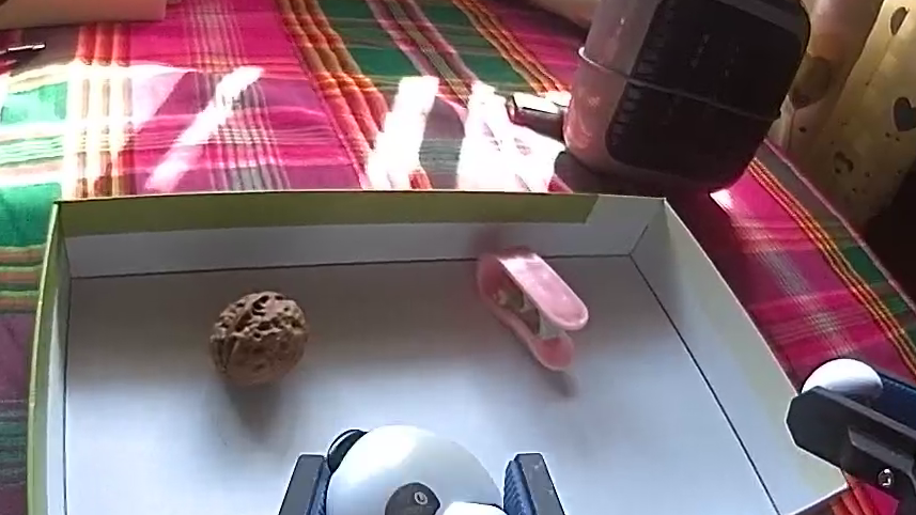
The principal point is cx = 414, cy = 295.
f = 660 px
Q1. Can you work out the 3D position of the pink clip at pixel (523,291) relative to the camera? Please use x right, y down, z forward and give the numbers in inches.
A1. (1.4, -0.2, 9.0)

Q2. Suppose the camera sits at the origin with axes x right, y down, z forward. Where, in inches, is the walnut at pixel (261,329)?
A2. (-1.8, 0.3, 7.4)

